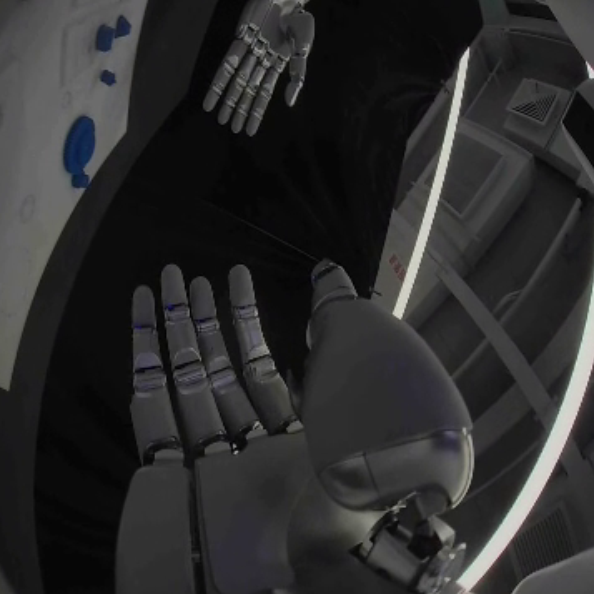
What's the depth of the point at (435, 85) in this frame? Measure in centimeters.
Looks like 100.1 centimeters.
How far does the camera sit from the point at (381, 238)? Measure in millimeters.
The camera is 1308 millimeters from the point at (381, 238).
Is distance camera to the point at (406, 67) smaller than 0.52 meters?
No
